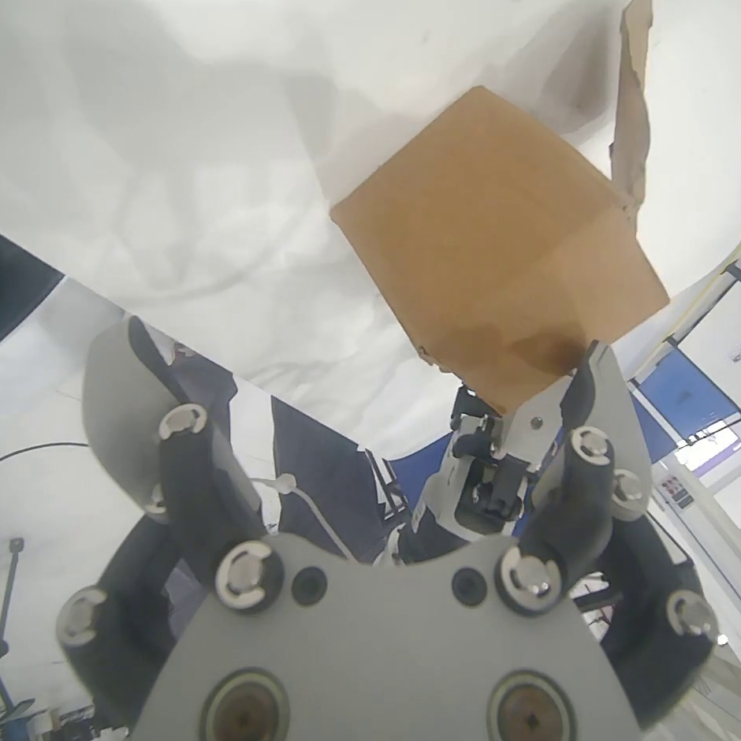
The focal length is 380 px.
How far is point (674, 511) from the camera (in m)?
4.781
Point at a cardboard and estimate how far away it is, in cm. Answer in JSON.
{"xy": [505, 255], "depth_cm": 13.0}
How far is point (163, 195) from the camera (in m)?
0.128
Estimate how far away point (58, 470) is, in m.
1.254
